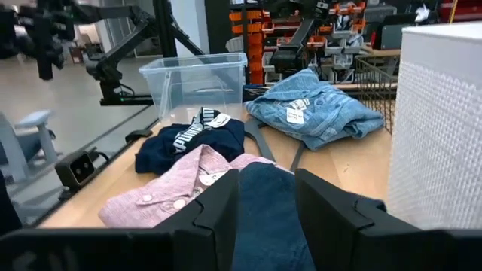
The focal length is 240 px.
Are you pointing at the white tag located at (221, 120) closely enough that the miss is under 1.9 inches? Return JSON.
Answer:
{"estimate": false}
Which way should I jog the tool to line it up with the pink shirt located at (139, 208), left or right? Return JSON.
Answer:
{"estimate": "left"}
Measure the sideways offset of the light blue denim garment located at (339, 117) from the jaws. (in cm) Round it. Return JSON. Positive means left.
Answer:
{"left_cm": -17}
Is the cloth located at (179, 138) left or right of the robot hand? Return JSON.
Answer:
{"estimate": "left"}
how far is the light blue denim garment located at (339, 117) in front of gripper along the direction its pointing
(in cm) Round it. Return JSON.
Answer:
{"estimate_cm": 34}
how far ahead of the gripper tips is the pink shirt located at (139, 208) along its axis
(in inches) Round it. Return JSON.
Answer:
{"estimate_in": 5}
